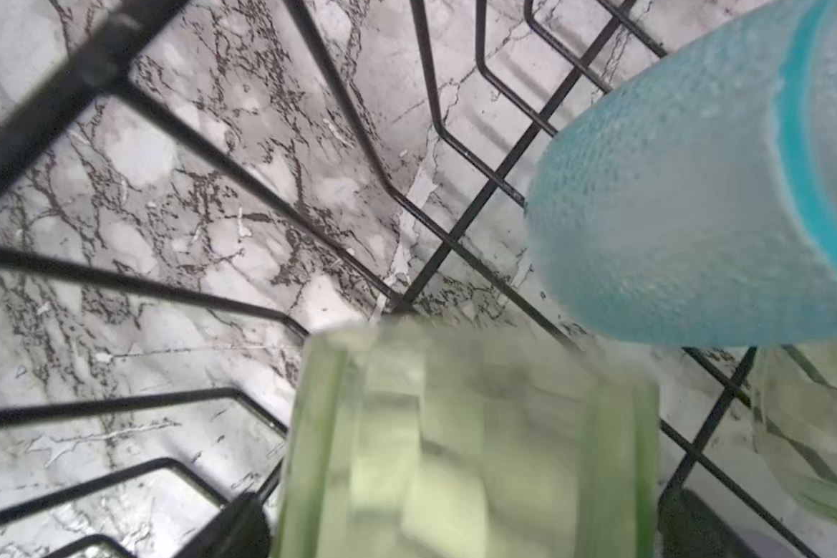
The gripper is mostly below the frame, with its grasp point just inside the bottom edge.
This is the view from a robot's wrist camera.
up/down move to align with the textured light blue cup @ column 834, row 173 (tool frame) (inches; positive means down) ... -2.6
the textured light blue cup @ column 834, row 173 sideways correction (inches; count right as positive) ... 2.2
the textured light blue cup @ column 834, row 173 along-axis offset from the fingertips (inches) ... 0.2
